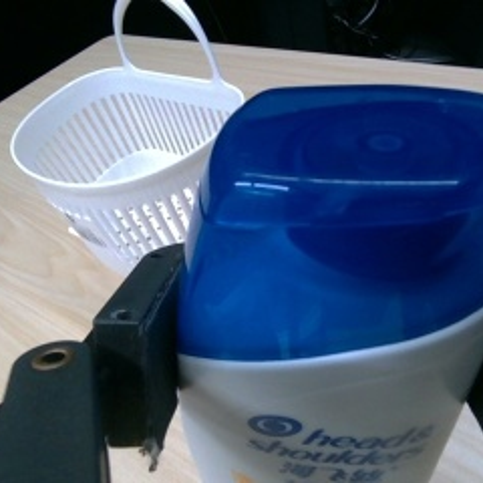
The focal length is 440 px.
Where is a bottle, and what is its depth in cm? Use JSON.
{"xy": [300, 337], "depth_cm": 6.5}
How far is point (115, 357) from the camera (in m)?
0.069
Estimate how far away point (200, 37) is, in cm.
25.1
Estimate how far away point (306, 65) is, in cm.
47.5
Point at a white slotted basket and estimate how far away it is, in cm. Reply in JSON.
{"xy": [113, 141], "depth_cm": 34.8}
